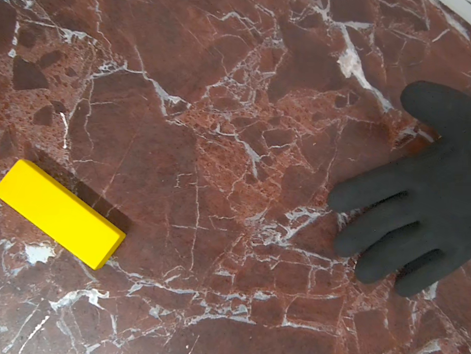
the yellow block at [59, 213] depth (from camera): 25.8 cm.
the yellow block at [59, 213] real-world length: 9.4 cm.
